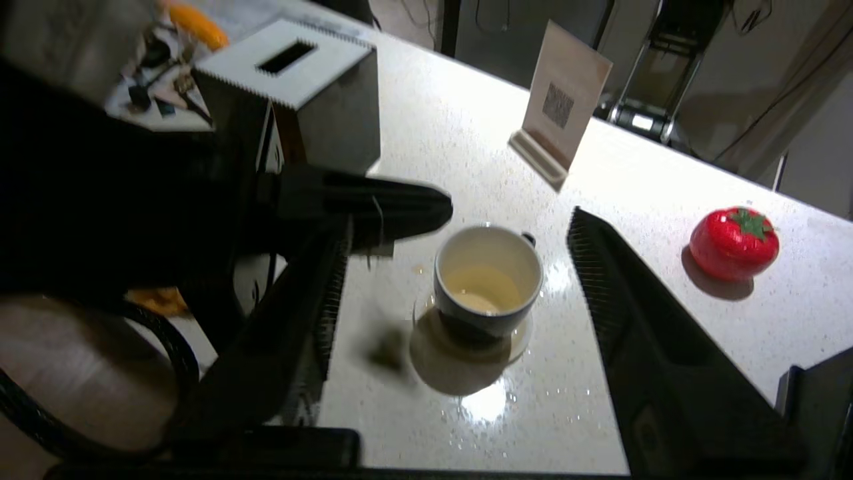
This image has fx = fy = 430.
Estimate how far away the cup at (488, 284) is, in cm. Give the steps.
True size: about 10.2 cm
Endpoints: (488, 224), (488, 341)
Size in the image = 341 - 224 = 117 px
Distance from the camera = focal length * true size / size in the image = 430 * 10.2 / 117 = 37.5 cm
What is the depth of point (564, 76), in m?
0.494
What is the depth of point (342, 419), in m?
0.369
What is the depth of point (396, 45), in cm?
73.9
